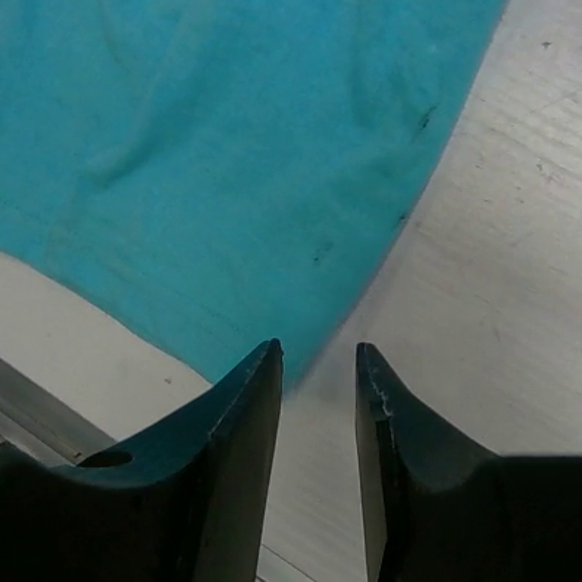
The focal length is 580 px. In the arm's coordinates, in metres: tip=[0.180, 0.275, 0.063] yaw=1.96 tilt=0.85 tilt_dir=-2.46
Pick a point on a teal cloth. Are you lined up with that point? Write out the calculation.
Teal cloth: pixel (205, 122)
Going straight down, the gripper lands at: (367, 332)
Error right in the image ~ -0.055 m
Error up in the image ~ 0.070 m
Image right, in the arm's axes = (cos(yaw), sin(yaw)) = (cos(1.96), sin(1.96)) = (-0.379, 0.925)
Image up, in the arm's axes = (-sin(yaw), cos(yaw)) = (-0.925, -0.379)
Move = error right * image right + error up * image up = -0.055 * (-0.379, 0.925) + 0.070 * (-0.925, -0.379) = (-0.044, -0.077) m
Goal = tip + move = (0.180, 0.275) + (-0.044, -0.077) = (0.136, 0.198) m
Distance to move = sqrt((-0.044)**2 + (-0.077)**2) = 0.089 m
Lined up (within 0.02 m)? 0.089 >= 0.02, so no
